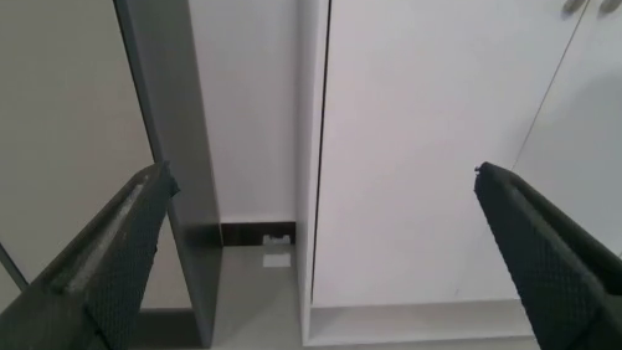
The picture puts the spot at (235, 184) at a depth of 0.859 m.
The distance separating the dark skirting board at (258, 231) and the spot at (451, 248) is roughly 0.424 m.
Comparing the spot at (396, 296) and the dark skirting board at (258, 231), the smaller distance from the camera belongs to the spot at (396, 296).
